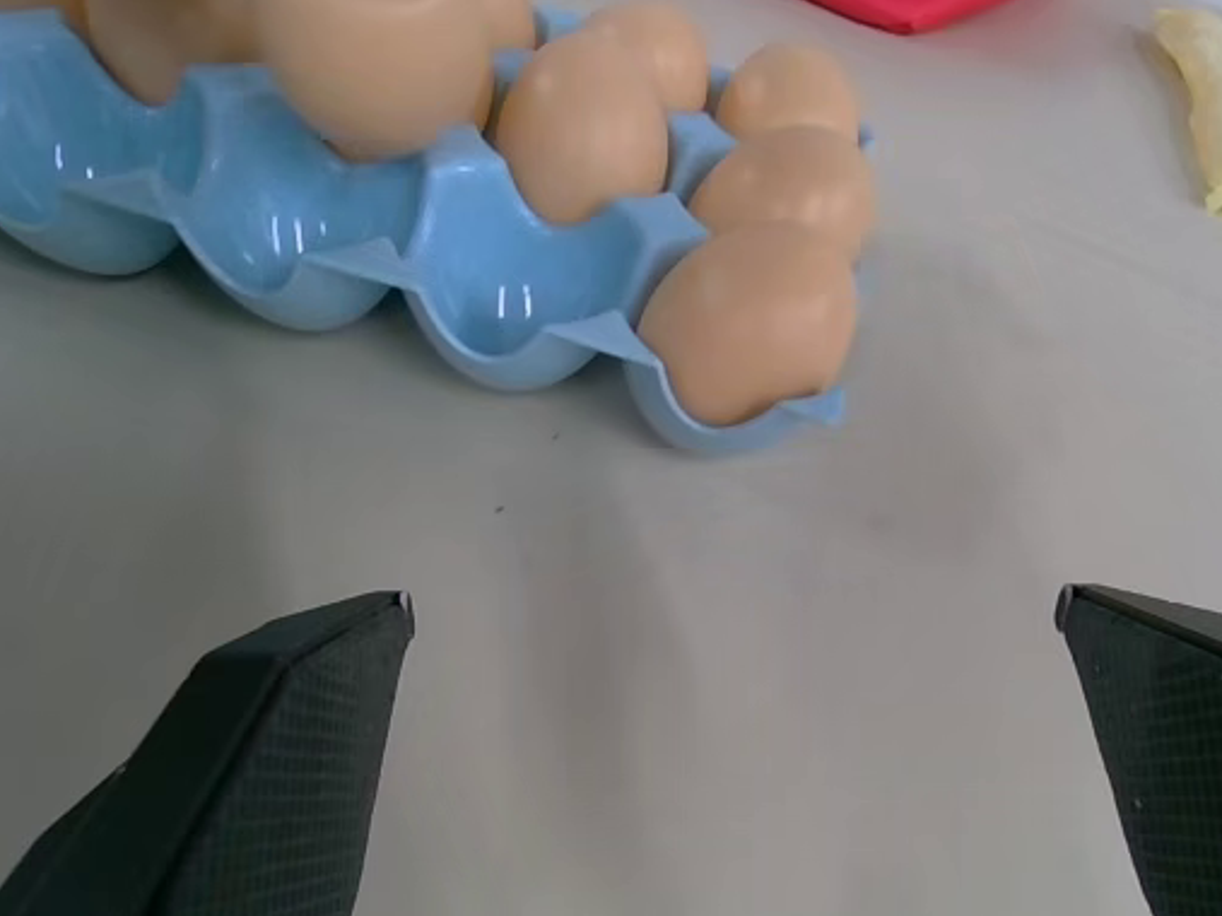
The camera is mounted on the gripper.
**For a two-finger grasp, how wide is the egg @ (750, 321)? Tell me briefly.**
3.8 cm, roughly.

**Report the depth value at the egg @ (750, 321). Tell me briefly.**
It's roughly 16.4 cm from the lens.

